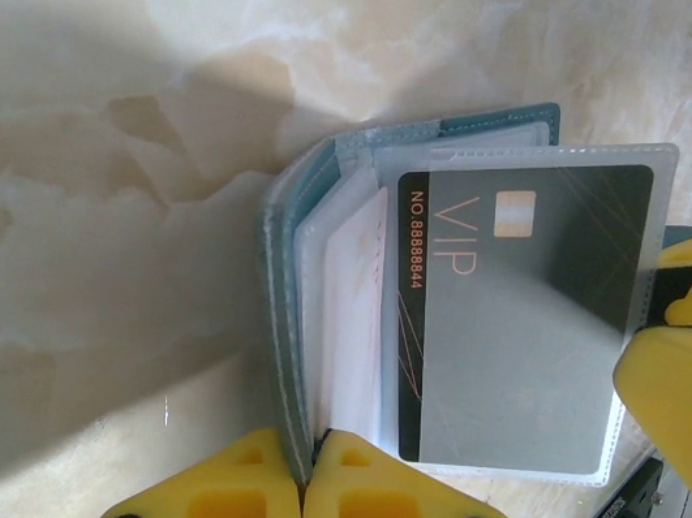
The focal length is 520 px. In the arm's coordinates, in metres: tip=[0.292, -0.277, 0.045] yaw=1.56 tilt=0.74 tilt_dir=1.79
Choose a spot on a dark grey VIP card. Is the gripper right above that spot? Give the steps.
Dark grey VIP card: at (516, 311)
Where the gripper would land: (213, 396)
Error right in the picture: about 0.064 m
Error up in the picture: about 0.015 m
Picture right, in the arm's axes = (cos(yaw), sin(yaw)) = (cos(1.56), sin(1.56)) = (0.011, 1.000)
Picture up, in the arm's axes = (-sin(yaw), cos(yaw)) = (-1.000, 0.011)
Move = error right * picture right + error up * picture up = 0.064 * (0.011, 1.000) + 0.015 * (-1.000, 0.011) = (-0.014, 0.064) m
New position = tip + move = (0.292, -0.277) + (-0.014, 0.064) = (0.278, -0.213) m
Distance to move = sqrt((-0.014)^2 + 0.064^2) = 0.066 m
Lined up (within 0.02 m)? 0.066 >= 0.02, so no
